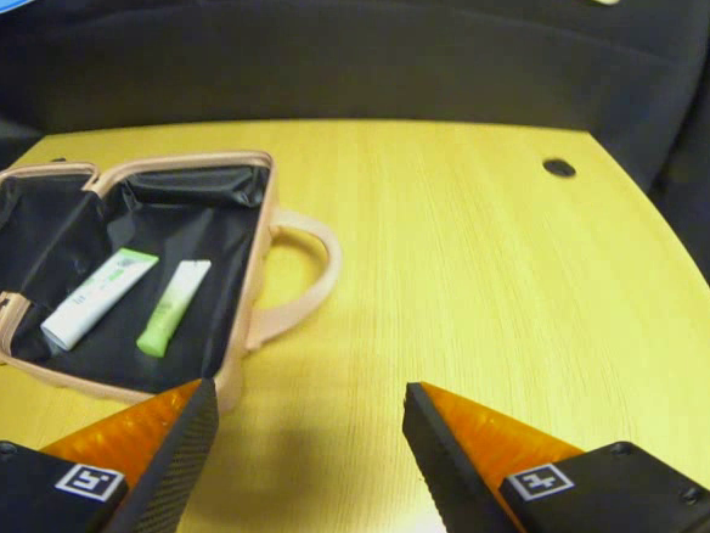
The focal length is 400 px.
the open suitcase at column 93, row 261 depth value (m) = 0.364
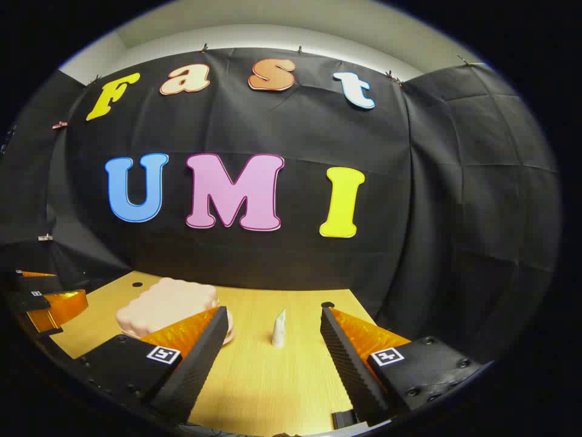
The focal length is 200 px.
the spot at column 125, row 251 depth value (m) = 0.632
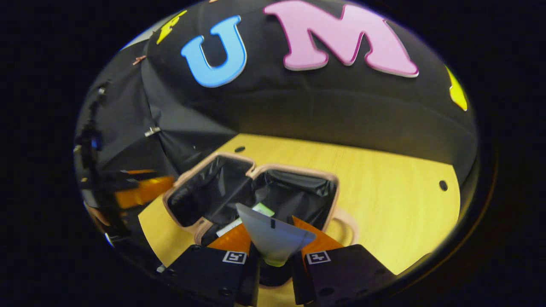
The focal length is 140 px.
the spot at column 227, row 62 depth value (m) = 0.322
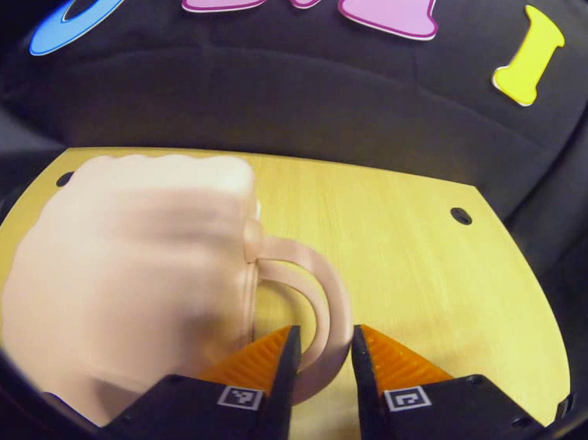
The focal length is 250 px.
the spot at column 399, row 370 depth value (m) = 0.072
